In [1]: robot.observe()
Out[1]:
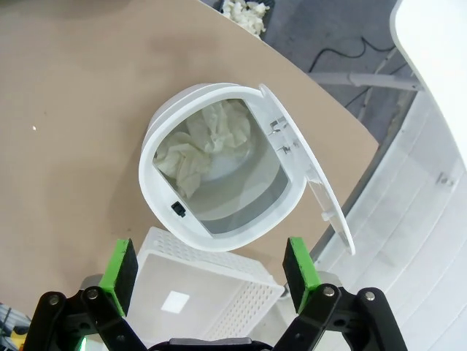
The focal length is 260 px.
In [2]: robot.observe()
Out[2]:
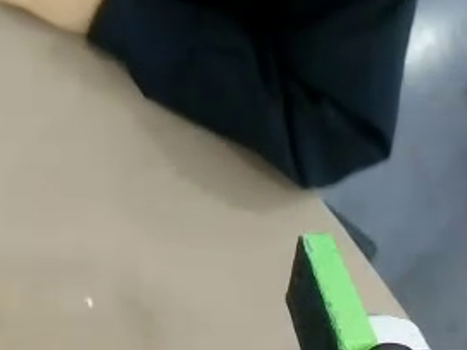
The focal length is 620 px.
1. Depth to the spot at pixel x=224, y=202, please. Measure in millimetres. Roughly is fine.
Approximately 566 mm.
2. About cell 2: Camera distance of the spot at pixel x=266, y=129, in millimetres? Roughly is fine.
Approximately 526 mm.
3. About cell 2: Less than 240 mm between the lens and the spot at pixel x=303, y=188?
No.
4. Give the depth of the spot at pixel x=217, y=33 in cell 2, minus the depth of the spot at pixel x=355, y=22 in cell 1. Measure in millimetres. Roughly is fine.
-656 mm.
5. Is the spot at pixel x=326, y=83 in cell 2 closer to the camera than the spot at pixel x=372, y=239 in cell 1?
Yes.
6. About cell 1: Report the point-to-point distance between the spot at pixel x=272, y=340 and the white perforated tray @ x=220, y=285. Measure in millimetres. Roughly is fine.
Approximately 1582 mm.
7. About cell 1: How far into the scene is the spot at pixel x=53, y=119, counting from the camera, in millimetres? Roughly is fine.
Approximately 267 mm.
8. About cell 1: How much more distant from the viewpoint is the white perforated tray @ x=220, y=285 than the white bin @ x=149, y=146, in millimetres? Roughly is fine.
Approximately 240 mm.
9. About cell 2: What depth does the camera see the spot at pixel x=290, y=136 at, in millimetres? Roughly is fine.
Approximately 534 mm.
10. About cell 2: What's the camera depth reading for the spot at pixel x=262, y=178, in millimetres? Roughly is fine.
Approximately 583 mm.
